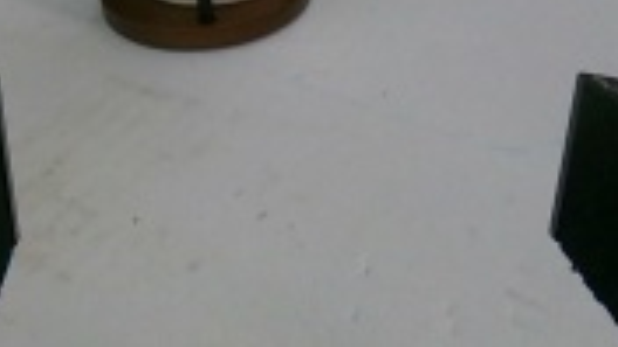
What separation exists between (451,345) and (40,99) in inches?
7.90

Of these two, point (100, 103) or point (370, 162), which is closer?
point (370, 162)

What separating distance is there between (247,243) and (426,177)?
7.1 cm

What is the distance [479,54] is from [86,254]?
193mm

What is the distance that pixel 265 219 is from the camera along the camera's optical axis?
0.264m

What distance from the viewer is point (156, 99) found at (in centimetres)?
31.9

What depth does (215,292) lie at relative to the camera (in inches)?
9.39

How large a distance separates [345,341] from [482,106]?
13.0cm

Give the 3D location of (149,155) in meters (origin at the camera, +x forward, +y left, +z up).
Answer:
(0.290, 0.062, 0.007)

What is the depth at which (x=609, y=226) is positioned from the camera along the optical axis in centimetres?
10.6

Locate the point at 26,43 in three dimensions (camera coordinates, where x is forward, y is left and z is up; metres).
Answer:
(0.357, 0.137, 0.063)

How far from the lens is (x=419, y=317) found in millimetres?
233

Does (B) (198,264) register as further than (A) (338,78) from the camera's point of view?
No

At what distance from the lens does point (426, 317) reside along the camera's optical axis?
0.763ft

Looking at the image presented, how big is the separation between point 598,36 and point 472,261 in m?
0.156

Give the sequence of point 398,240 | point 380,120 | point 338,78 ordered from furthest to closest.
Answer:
1. point 338,78
2. point 380,120
3. point 398,240

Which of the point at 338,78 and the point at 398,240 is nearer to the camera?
the point at 398,240

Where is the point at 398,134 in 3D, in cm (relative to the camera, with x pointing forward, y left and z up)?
(30.0, -3.3, 1.5)

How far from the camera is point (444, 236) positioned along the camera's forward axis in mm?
258

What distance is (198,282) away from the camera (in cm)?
24.2

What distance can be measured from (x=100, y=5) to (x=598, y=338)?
11.15 inches

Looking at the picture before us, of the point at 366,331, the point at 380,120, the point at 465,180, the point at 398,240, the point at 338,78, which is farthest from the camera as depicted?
the point at 338,78

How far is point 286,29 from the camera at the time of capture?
0.364 m
